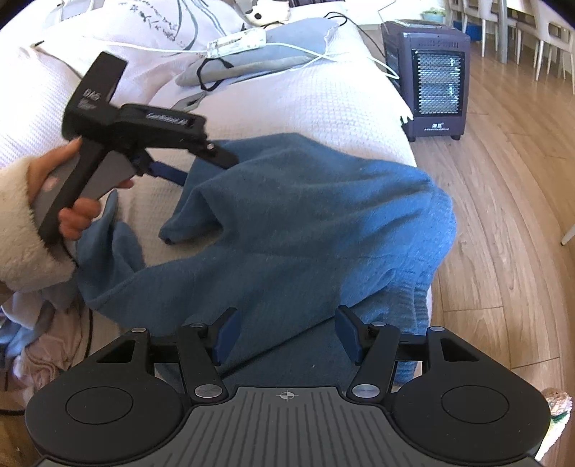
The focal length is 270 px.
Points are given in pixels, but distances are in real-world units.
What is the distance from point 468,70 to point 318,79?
649mm

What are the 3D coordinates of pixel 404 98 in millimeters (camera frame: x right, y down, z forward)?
(379, -496, 727)

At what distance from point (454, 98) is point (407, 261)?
0.855 m

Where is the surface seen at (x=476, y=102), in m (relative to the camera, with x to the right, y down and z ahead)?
(0.924, -0.723, 0.938)

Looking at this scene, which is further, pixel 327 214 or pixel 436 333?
pixel 327 214

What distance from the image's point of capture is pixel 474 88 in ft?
3.367

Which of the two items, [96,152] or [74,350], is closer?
[96,152]

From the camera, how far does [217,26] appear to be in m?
0.942

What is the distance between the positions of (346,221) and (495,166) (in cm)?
88.8

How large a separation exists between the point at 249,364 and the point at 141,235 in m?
0.215

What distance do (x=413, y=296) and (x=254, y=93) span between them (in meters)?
0.393

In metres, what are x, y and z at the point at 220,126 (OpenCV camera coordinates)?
(-0.103, -0.180, 0.357)

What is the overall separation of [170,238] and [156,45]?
880 millimetres

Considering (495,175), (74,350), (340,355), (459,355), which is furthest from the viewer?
(495,175)

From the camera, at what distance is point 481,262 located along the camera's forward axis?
0.541 meters

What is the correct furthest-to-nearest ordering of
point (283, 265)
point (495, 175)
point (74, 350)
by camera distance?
1. point (495, 175)
2. point (74, 350)
3. point (283, 265)

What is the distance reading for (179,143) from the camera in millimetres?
210

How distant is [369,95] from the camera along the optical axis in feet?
1.092

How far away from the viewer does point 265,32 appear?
0.451m

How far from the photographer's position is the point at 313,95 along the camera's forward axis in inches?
13.02

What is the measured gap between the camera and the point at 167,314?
0.617ft

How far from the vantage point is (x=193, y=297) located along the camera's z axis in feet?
0.624

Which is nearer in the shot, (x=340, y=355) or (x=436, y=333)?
(x=436, y=333)
